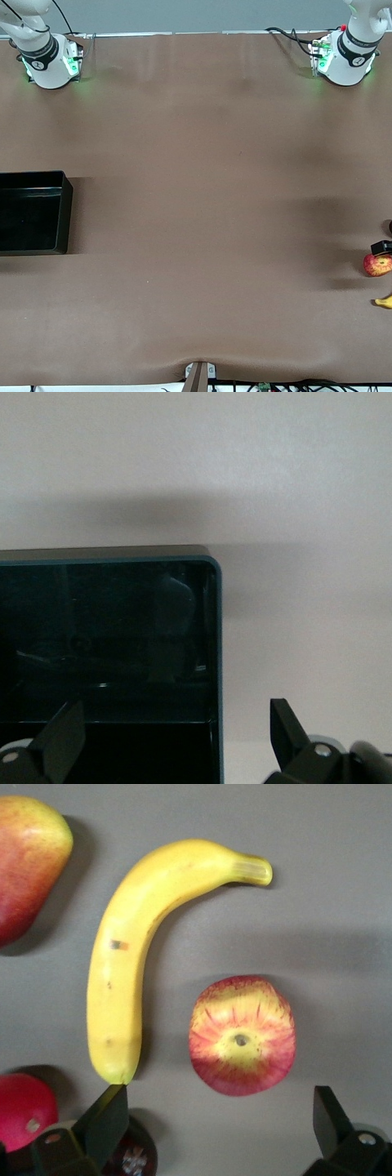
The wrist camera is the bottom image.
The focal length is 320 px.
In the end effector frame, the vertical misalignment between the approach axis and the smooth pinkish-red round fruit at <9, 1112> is 2.5 cm down.
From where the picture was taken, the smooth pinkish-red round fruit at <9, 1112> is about 20.4 cm away.
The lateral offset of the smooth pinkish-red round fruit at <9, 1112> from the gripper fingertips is 13.9 cm to the left.
